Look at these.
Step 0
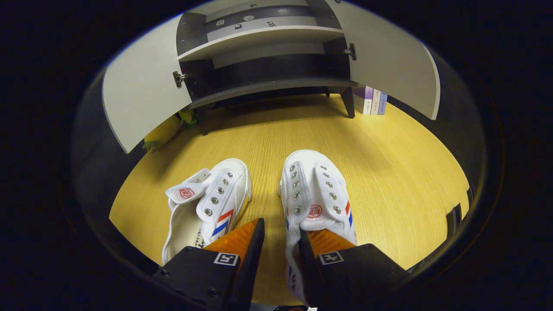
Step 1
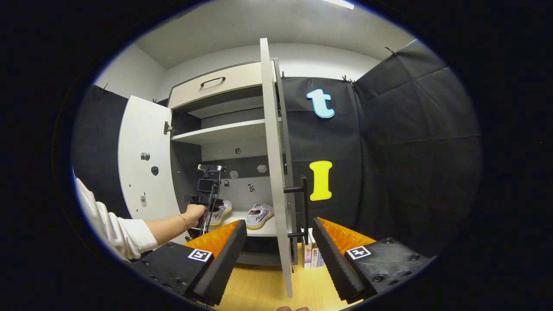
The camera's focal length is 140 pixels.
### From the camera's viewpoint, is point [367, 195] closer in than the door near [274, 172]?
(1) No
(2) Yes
1

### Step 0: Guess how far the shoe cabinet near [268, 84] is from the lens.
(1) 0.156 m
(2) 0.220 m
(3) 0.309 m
3

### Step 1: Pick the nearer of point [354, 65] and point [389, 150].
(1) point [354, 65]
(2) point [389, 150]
2

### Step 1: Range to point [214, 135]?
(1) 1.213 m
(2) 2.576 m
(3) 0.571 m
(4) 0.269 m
3

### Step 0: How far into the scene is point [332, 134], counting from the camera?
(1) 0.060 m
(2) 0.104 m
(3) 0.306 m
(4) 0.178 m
3

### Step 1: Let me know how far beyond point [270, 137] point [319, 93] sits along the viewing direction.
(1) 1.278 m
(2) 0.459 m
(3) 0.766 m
3

